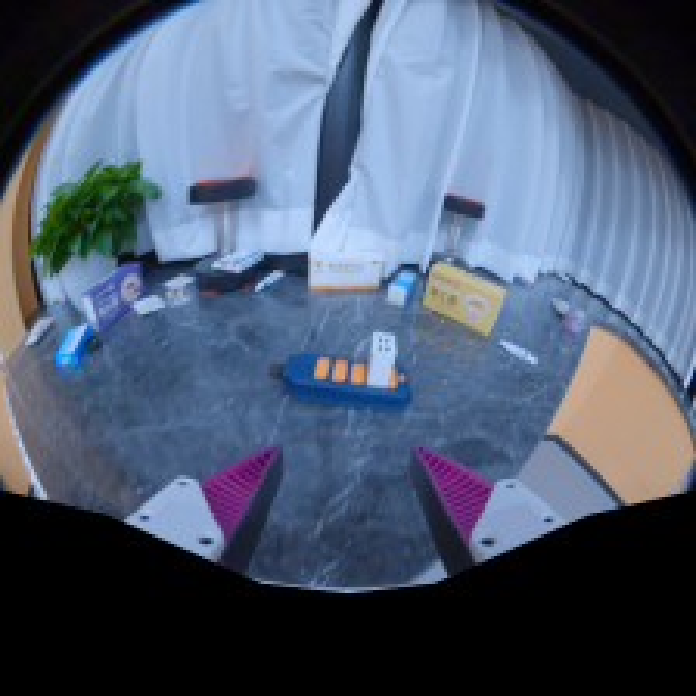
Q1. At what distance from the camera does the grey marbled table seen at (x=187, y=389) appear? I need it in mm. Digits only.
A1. 338

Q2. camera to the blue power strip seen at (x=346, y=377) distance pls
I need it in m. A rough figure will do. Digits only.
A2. 0.35

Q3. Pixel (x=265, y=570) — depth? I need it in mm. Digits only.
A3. 170

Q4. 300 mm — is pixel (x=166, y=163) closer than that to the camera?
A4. no

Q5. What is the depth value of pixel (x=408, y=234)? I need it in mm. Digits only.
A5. 721

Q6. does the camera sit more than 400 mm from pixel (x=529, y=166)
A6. yes

